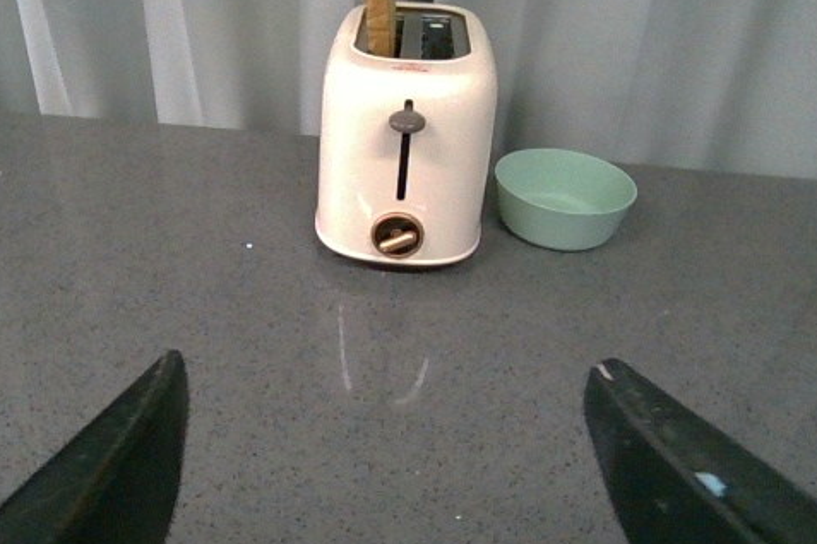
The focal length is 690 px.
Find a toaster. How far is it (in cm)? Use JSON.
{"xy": [408, 118], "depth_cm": 44.6}
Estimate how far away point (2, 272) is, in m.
0.545
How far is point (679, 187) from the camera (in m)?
0.693
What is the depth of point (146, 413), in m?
0.084
